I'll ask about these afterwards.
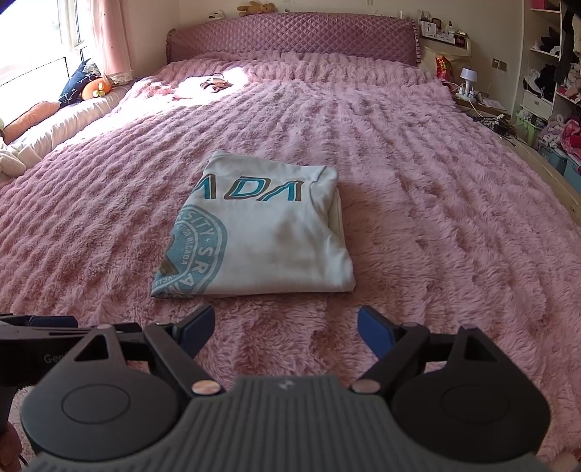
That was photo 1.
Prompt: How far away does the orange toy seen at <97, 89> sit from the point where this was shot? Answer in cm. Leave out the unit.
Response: 120.8

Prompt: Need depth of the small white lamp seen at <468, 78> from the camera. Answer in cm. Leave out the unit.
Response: 109.8

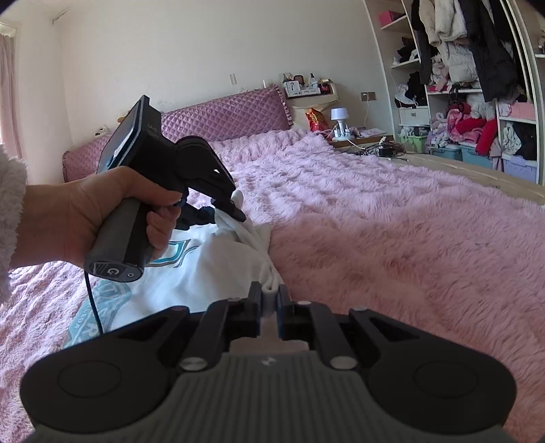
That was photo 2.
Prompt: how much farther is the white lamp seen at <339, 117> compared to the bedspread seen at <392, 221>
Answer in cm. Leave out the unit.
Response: 105.7

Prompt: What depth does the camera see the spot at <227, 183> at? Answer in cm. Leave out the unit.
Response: 26.2

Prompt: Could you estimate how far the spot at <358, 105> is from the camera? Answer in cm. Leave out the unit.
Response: 219.5

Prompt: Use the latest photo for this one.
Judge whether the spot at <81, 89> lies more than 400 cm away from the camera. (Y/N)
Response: N

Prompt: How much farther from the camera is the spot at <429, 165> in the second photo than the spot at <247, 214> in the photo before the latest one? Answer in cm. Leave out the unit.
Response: 43.9

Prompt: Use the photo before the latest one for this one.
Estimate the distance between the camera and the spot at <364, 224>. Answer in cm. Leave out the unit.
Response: 39.2

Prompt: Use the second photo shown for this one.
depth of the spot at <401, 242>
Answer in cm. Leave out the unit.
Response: 26.5

